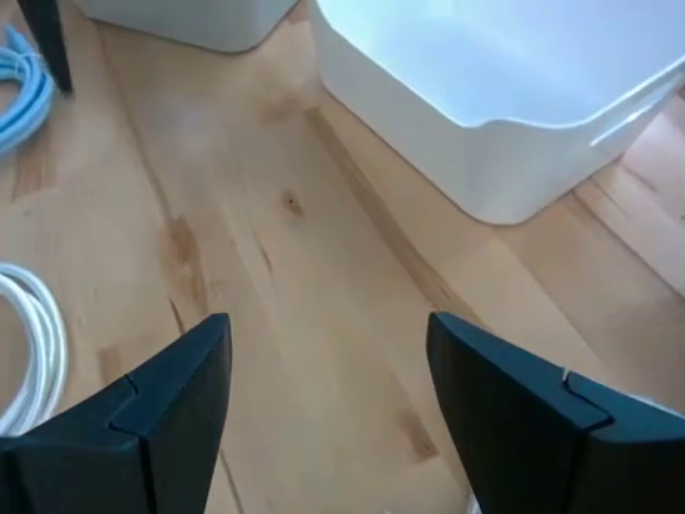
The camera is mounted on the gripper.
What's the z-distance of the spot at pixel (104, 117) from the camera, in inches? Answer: 12.9 in
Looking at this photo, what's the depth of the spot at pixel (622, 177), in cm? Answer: 28.9 cm
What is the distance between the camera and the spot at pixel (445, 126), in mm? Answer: 243 mm
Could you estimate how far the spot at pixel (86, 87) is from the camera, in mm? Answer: 345 mm
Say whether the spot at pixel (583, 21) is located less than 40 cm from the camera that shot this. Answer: yes
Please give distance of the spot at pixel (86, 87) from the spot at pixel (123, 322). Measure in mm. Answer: 209 mm
